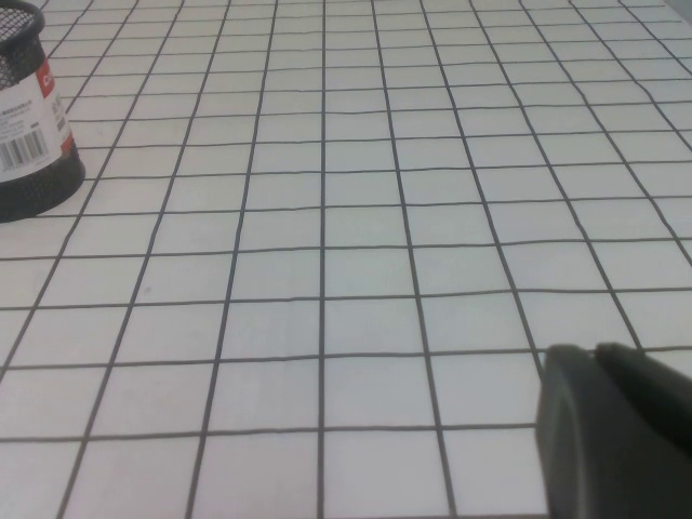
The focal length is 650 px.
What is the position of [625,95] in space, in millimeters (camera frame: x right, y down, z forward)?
(214, -127, 489)

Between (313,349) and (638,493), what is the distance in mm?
237

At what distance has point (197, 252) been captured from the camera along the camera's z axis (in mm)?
361

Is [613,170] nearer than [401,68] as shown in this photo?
Yes

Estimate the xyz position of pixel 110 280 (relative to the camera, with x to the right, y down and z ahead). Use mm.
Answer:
(-119, 7, 346)

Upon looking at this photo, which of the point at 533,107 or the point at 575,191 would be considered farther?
the point at 533,107

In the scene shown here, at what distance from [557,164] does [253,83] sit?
0.247m

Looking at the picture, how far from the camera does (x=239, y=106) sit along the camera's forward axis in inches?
19.54

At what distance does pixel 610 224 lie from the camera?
0.369m

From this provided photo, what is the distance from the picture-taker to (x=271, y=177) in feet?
1.371

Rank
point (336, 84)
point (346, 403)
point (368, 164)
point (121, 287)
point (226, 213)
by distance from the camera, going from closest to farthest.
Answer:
point (346, 403) < point (121, 287) < point (226, 213) < point (368, 164) < point (336, 84)

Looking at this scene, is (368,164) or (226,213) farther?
(368,164)

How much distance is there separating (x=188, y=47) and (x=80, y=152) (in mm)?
186

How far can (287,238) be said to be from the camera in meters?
0.368

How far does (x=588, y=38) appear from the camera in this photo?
0.574 metres

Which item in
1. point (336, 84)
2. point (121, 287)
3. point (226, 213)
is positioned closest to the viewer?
point (121, 287)

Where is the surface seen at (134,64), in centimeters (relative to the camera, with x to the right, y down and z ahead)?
(-17.3, -17.3, 56.1)

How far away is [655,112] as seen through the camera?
46.9 centimetres

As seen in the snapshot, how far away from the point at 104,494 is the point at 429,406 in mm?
133

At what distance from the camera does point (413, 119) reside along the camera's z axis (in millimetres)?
471

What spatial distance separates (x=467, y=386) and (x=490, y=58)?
0.354m

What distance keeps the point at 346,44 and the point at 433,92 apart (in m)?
0.117

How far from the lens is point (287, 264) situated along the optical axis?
1.152ft
